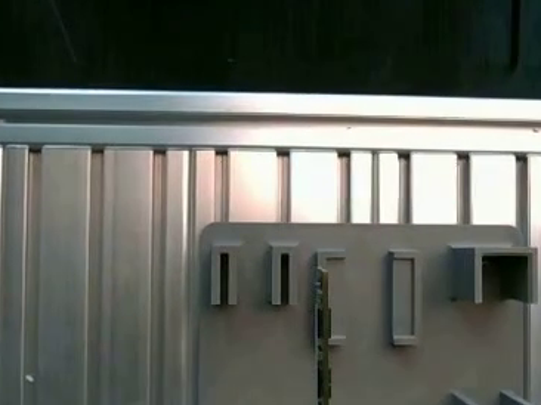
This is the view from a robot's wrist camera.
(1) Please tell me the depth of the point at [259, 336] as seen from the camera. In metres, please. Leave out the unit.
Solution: 0.366
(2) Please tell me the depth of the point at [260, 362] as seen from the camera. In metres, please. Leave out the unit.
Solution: 0.364
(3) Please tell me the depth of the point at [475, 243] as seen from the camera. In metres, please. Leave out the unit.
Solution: 0.374
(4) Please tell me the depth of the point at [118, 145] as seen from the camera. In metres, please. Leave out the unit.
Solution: 0.380
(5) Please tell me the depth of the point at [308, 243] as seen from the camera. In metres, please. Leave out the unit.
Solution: 0.370
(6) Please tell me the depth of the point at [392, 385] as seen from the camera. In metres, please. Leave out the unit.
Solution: 0.365
